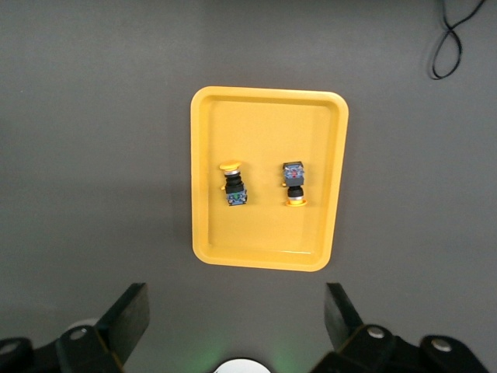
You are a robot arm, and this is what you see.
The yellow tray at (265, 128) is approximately 26.4 centimeters in width.
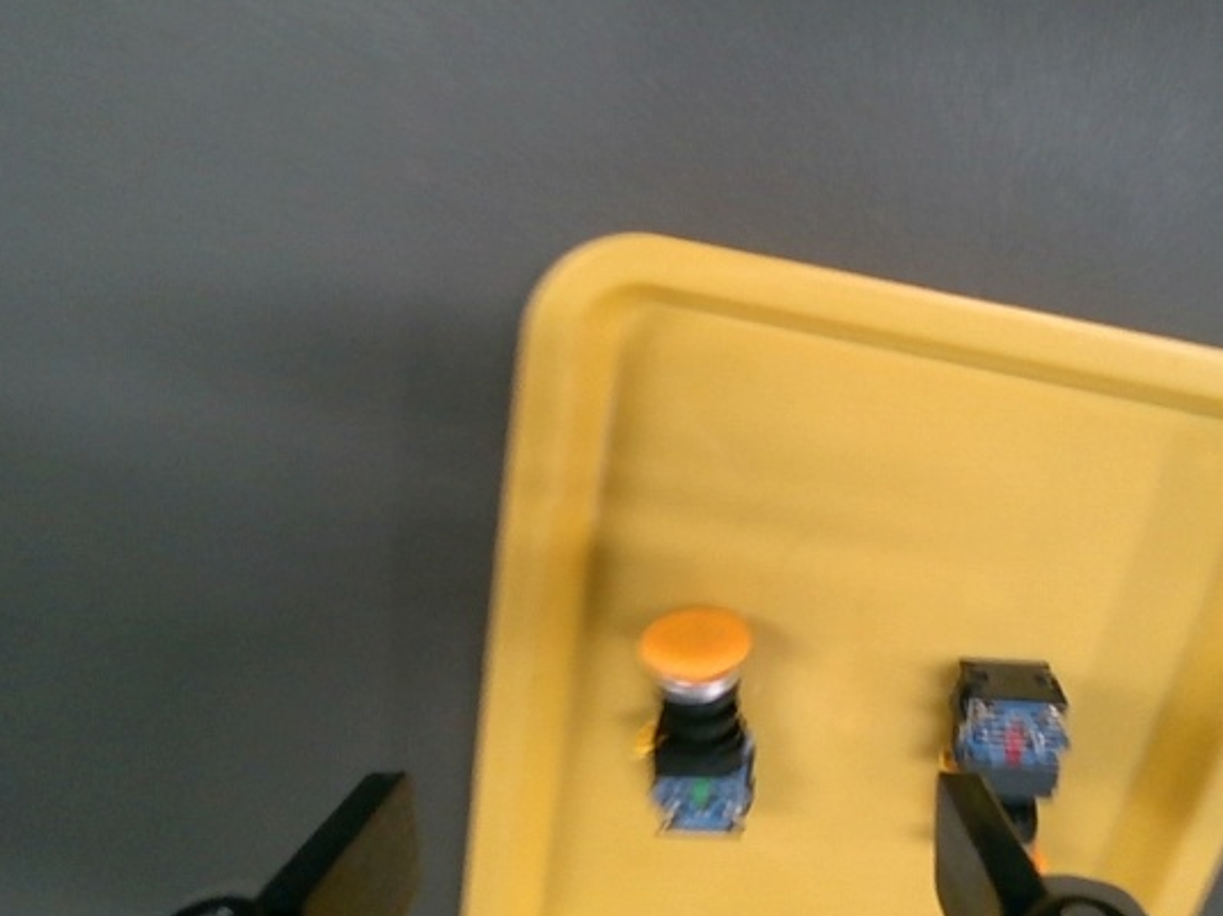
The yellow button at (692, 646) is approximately 3.8 centimeters in width.
